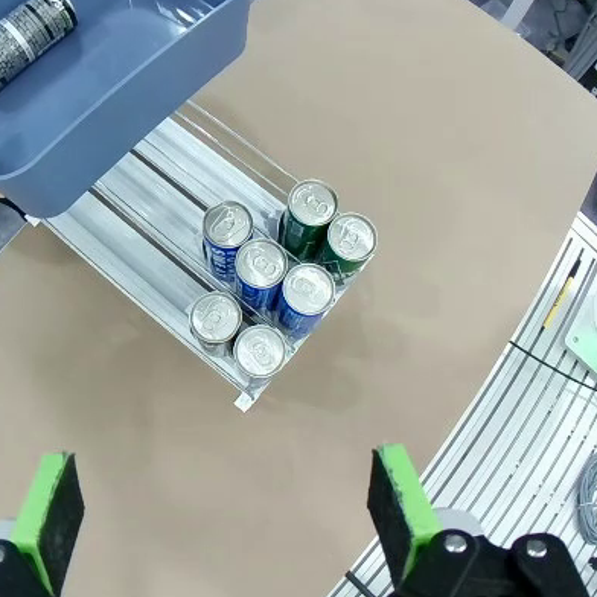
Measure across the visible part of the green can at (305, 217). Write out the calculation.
True size ≈ 4.4 cm
Endpoints: (287, 209), (327, 228)
Size in pixels = √((327 − 287)² + (228 − 209)²) = 44 px
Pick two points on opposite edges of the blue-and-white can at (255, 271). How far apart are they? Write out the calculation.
True size ≈ 4.7 cm
Endpoints: (236, 264), (281, 282)
Size in pixels = √((281 − 236)² + (282 − 264)²) = 48 px
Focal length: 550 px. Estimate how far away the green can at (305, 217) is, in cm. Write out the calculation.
Depth = focal length × true size ÷ size in pixels = 550 × 4.4 ÷ 44 = 55.0 cm
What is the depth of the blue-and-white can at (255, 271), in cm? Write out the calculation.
Depth = focal length × true size ÷ size in pixels = 550 × 4.7 ÷ 48 = 53.9 cm
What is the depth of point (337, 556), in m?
0.59
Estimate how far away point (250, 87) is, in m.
0.74
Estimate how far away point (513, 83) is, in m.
0.76
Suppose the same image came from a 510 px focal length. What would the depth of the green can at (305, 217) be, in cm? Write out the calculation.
Depth = focal length × true size ÷ size in pixels = 510 × 4.4 ÷ 44 = 51.0 cm
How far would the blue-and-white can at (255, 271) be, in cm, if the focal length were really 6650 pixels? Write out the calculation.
Depth = focal length × true size ÷ size in pixels = 6650 × 4.7 ÷ 48 = 651.1 cm
